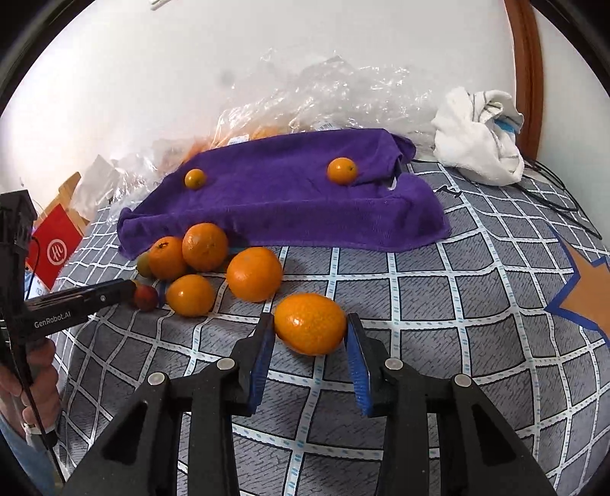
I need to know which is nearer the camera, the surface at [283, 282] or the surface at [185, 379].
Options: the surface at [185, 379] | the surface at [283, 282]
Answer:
the surface at [185, 379]
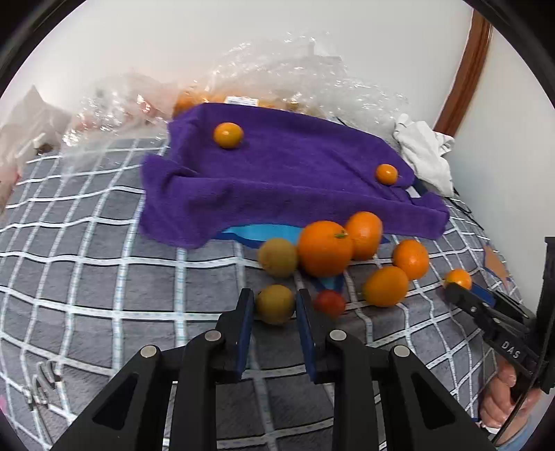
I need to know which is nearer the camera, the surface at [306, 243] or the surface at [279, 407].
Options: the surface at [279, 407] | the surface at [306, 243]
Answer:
the surface at [279, 407]
